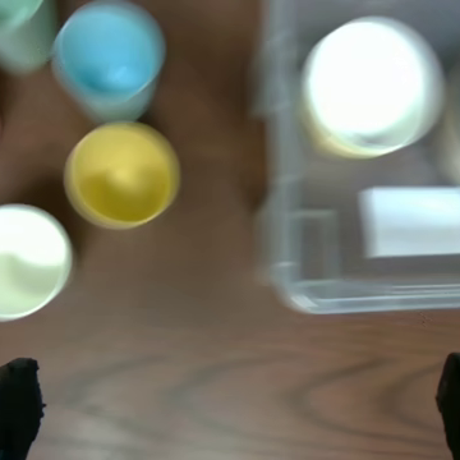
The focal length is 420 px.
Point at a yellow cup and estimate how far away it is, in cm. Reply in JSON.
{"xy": [122, 176], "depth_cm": 38.0}
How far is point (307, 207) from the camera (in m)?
0.41
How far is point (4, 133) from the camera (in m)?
0.37
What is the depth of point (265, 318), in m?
0.39
